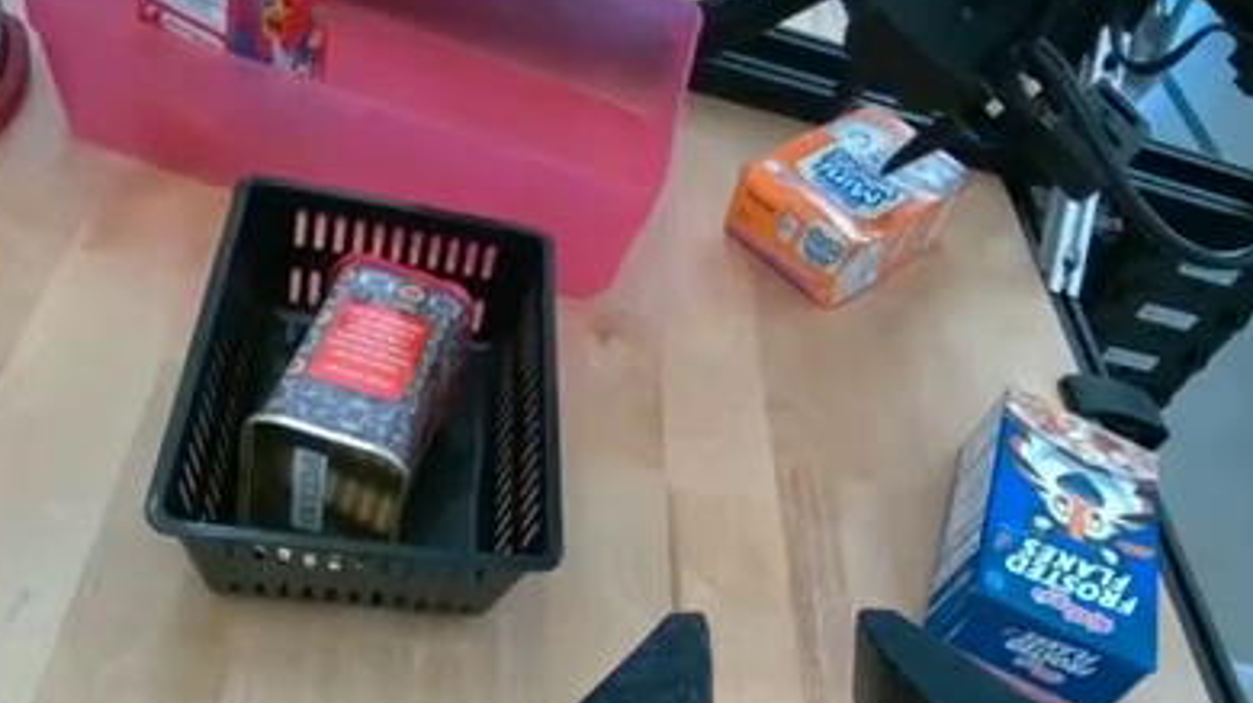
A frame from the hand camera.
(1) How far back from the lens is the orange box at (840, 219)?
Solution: Looks like 48.2 cm.
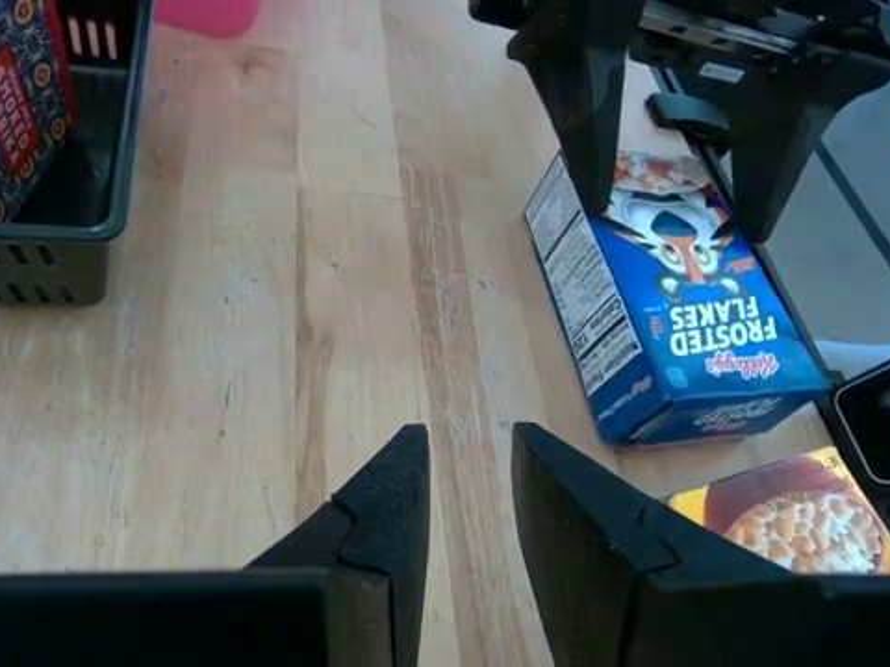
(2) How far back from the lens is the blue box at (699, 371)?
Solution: Looks like 20.5 cm.
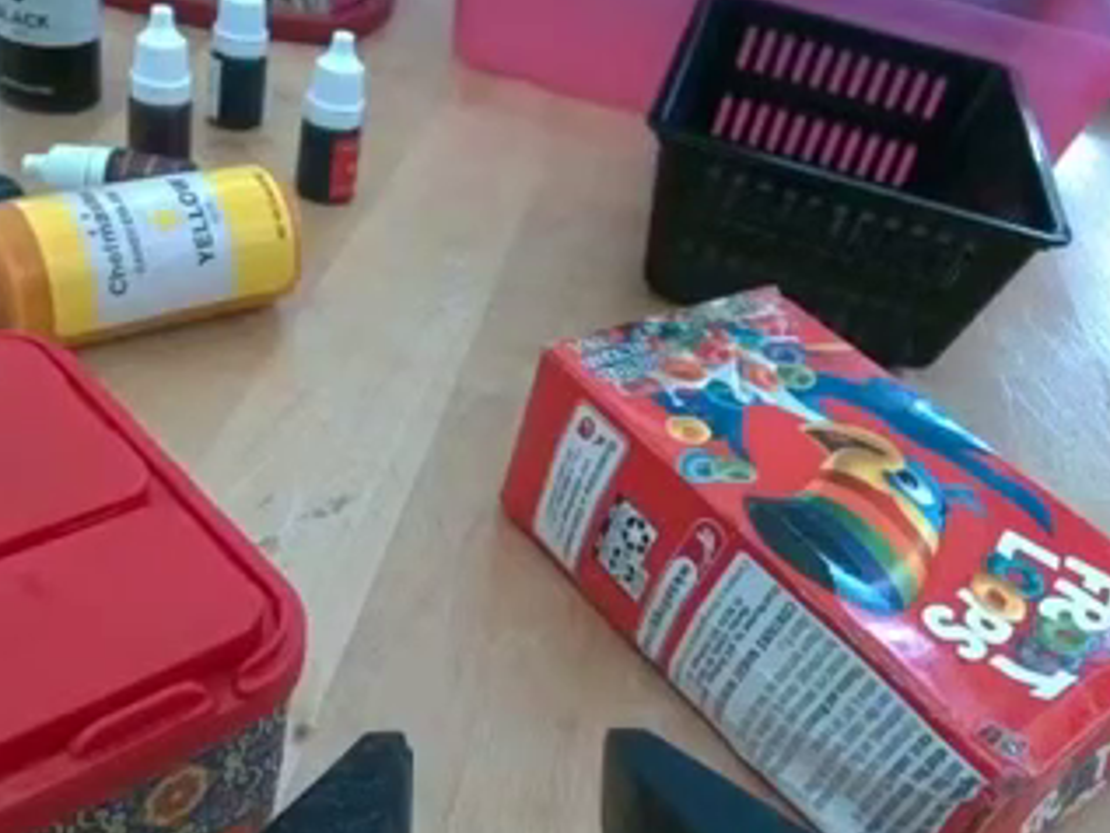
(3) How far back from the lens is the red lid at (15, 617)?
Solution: Looks like 11.3 cm.
